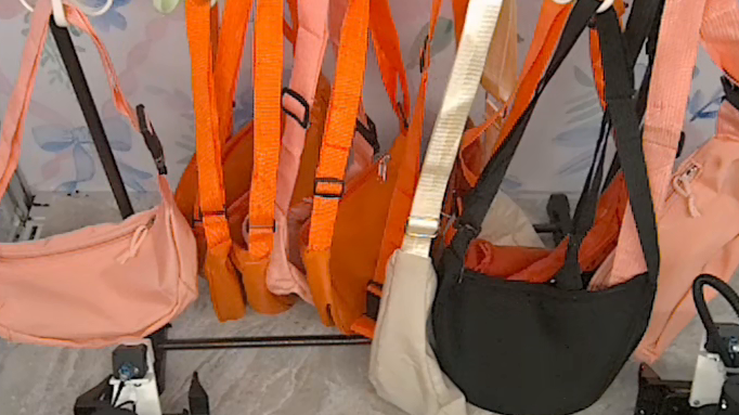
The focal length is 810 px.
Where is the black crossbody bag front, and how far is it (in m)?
(505, 345), 0.965 m
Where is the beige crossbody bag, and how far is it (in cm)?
(404, 368), 91.8 cm
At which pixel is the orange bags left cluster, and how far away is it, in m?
(299, 186), 0.872 m
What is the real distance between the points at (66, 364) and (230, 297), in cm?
25.9
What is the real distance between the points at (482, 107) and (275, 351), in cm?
40.8
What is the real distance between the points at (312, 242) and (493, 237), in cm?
28.7
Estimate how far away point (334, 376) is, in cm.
104.3
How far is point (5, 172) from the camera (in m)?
0.809
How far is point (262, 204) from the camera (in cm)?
83.1
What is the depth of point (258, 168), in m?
0.814
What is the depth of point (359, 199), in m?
1.024
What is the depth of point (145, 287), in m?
0.939
